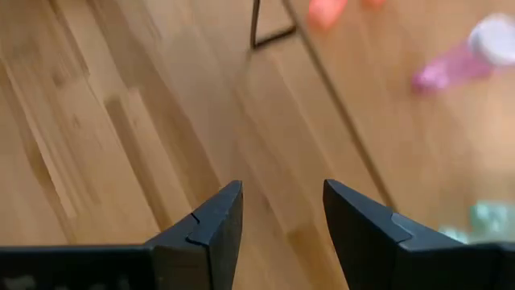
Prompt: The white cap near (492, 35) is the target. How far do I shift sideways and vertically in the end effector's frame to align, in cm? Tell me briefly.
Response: Shift 11.9 cm to the right and 6.2 cm up.

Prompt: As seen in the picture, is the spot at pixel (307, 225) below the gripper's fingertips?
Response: Yes.

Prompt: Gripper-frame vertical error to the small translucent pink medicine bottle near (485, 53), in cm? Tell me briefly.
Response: You'd move 5.3 cm up.

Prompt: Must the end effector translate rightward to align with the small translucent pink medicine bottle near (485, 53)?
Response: yes

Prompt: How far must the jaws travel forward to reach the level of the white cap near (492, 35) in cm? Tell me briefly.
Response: Roughly 6.3 cm.

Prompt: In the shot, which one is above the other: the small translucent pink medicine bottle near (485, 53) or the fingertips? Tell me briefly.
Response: In the shot, the small translucent pink medicine bottle near (485, 53) is above the fingertips.

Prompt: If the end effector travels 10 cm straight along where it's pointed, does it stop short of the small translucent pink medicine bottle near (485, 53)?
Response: no

